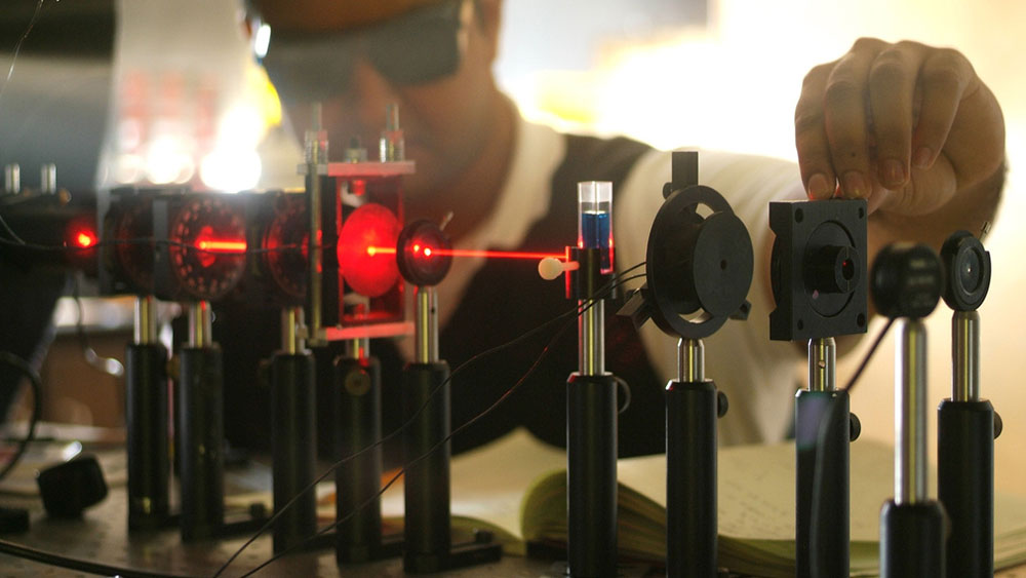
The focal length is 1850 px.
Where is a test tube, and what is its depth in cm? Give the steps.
Pixel: (596, 219)
Endpoints: (591, 181), (603, 273)
Apparent size = √((603 − 591)² + (273 − 181)²) = 93 px
True size ≈ 3.3 cm
Depth = focal length × true size / apparent size = 1850 × 3.3 / 93 = 65.6 cm
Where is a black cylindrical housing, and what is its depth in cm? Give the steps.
Pixel: (427, 466)
Endpoints: (425, 363), (427, 571)
Apparent size = √((427 − 425)² + (571 − 363)²) = 208 px
True size ≈ 8.1 cm
Depth = focal length × true size / apparent size = 1850 × 8.1 / 208 = 72.0 cm
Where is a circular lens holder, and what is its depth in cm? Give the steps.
Pixel: (965, 271)
Endpoints: (962, 231), (968, 310)
Apparent size = √((968 − 962)² + (310 − 231)²) = 79 px
True size ≈ 2.6 cm
Depth = focal length × true size / apparent size = 1850 × 2.6 / 79 = 60.9 cm
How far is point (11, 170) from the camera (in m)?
0.889
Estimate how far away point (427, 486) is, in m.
0.723
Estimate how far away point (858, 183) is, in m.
0.637
